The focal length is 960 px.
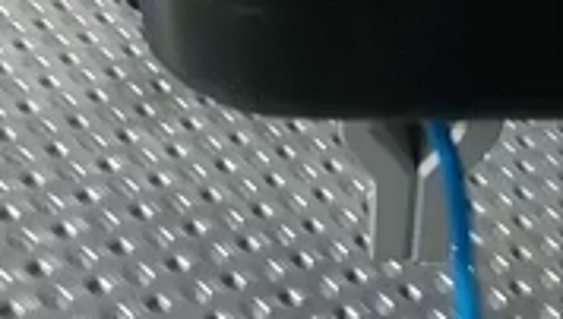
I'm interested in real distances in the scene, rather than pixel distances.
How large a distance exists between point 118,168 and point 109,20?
0.109 meters

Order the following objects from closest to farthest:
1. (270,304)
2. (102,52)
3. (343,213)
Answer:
(270,304) → (343,213) → (102,52)

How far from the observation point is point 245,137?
39.7 centimetres

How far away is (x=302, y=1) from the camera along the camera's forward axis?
8.4cm

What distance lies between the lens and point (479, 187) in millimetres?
396

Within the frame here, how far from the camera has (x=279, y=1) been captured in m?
0.084

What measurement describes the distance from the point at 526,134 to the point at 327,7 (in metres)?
0.367

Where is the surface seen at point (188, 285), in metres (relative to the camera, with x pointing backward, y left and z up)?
(-0.324, 0.031, -0.043)

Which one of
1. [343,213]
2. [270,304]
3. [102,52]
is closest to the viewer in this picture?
[270,304]

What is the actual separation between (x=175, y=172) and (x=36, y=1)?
0.433 ft

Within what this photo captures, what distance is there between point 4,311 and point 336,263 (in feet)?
0.374

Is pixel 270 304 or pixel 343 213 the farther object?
pixel 343 213

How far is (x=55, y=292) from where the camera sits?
0.312m

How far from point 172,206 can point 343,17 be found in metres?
0.278

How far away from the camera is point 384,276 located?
1.125 feet

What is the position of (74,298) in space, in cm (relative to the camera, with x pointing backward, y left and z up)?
(-31.0, 6.6, -4.4)

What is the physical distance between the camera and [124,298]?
313 millimetres

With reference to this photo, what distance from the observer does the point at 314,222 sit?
0.362 metres

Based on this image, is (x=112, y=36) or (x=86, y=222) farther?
(x=112, y=36)

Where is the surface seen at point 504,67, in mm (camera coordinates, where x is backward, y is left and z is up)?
(-88, -21, 9)

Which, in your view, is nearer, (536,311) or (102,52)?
(536,311)

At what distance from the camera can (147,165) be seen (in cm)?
37.0
